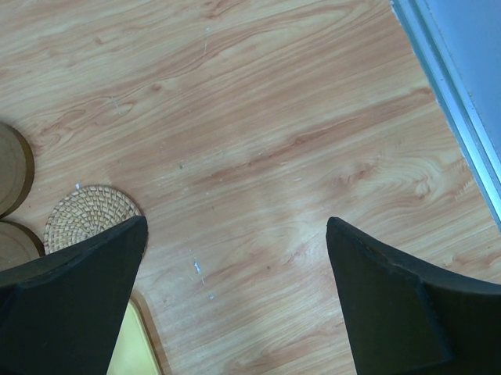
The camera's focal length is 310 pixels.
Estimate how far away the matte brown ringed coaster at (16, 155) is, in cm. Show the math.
Actual size ~ 7.9 cm
Edges: (17, 131), (17, 207)
Size in the image = 207 - 131 = 76 px
Distance = focal length * actual size / size in the image = 310 * 7.9 / 76 = 32.2 cm
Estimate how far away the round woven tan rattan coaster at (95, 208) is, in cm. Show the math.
Actual size ~ 9.2 cm
Edges: (45, 231), (124, 195)
Size in the image = sqrt((124 - 45)**2 + (231 - 195)**2) = 87 px
Distance = focal length * actual size / size in the image = 310 * 9.2 / 87 = 32.8 cm
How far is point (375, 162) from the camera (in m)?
0.31
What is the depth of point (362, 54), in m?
0.31
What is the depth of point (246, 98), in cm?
31.5
